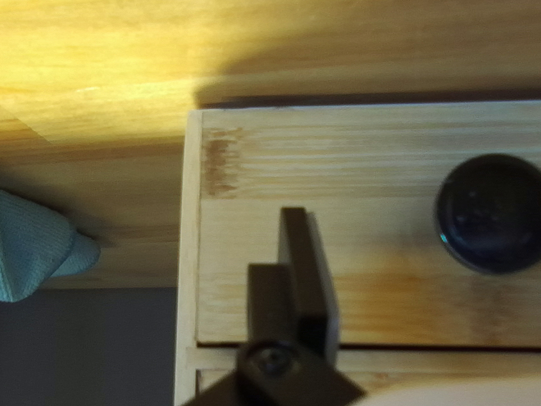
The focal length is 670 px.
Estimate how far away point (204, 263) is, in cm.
19.6
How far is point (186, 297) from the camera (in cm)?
19.4
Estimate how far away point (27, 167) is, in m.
0.294
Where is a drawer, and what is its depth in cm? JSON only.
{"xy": [362, 167], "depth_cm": 20.1}
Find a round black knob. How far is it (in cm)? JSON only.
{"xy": [499, 212], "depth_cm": 17.9}
